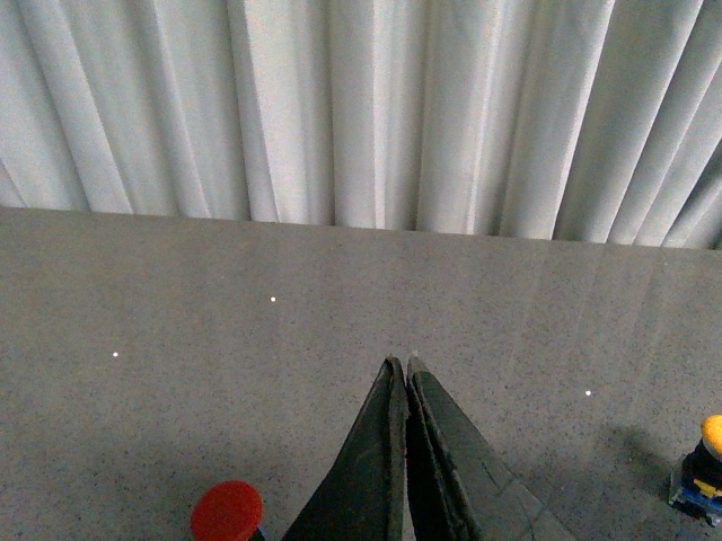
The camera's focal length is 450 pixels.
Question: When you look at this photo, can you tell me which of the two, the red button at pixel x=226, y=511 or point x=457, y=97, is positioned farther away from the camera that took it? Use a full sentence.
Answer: Checking the red button at pixel x=226, y=511 against point x=457, y=97, the farther from the camera turns out to be point x=457, y=97.

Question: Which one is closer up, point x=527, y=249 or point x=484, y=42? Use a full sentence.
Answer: For point x=527, y=249 versus point x=484, y=42, closer to the camera is point x=484, y=42.

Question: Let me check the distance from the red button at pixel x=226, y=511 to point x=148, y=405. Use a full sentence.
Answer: The red button at pixel x=226, y=511 and point x=148, y=405 sit about 21.2 centimeters from each other.

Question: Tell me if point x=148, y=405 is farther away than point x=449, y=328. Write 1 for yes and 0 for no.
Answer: 0

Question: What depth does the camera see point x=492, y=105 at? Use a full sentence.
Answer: Seen from the camera, point x=492, y=105 lies at a depth of 59.9 centimeters.

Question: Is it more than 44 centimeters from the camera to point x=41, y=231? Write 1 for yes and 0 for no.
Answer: 1

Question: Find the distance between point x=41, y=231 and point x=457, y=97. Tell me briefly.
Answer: Point x=41, y=231 and point x=457, y=97 sit about 65.1 centimeters from each other.

